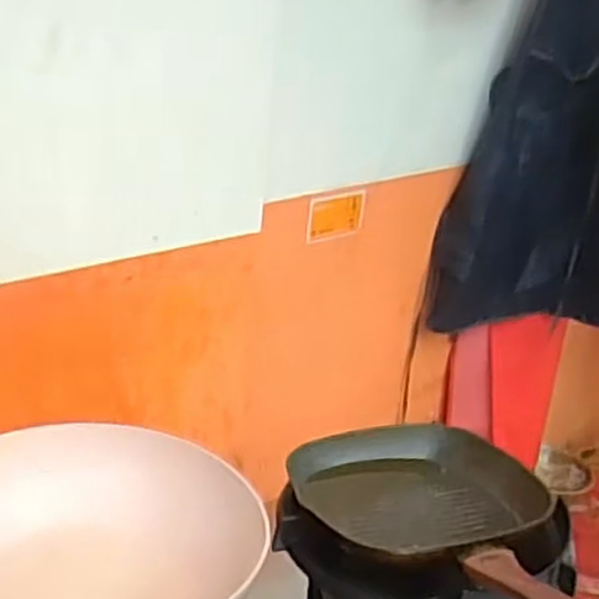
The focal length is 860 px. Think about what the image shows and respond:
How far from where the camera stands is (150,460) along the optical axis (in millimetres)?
787

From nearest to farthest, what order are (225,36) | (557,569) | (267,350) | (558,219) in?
(557,569), (225,36), (267,350), (558,219)

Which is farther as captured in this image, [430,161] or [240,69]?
[430,161]

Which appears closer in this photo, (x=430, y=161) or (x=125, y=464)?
(x=125, y=464)

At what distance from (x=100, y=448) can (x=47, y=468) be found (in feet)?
0.165

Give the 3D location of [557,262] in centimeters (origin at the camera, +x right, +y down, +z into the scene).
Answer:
(46.3, -6.3, 155.0)

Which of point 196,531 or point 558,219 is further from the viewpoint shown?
point 558,219

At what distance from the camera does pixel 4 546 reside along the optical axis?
0.702 m

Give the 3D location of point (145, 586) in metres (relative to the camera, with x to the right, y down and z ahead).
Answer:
(-0.134, 0.248, 0.718)

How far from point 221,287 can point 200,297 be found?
0.121 ft

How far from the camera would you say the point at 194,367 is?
1.004 meters

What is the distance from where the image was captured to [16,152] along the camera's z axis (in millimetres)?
755

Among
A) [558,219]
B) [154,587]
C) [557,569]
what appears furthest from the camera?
[558,219]

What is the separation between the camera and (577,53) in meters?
1.409

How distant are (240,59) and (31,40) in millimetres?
242

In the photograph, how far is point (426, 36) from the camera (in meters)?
1.258

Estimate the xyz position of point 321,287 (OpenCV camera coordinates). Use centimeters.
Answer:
(3.2, -1.5, 125.1)

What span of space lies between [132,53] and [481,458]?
556mm

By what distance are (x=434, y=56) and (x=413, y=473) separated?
64.6cm

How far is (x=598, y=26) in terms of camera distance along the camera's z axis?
1.385m

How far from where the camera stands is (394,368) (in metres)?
1.523

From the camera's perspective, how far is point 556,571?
794 mm

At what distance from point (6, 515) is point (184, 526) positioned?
153 millimetres
